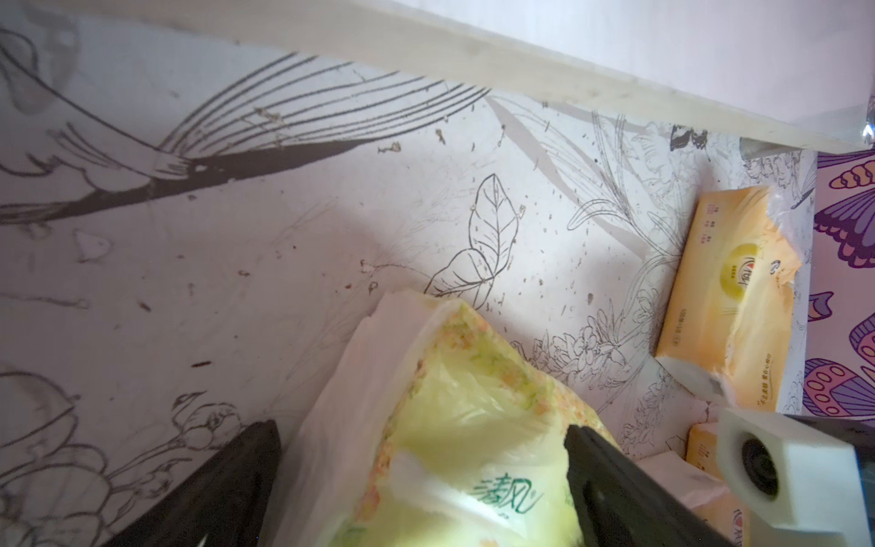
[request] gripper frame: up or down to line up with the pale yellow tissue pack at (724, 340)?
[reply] Down
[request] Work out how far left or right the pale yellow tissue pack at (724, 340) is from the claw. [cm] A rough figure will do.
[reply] Right: 18 cm
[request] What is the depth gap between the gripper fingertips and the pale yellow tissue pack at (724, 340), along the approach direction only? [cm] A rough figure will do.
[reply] Approximately 8 cm
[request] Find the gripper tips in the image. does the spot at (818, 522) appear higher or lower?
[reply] Lower
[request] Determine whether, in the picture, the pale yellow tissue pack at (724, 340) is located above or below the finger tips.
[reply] Above
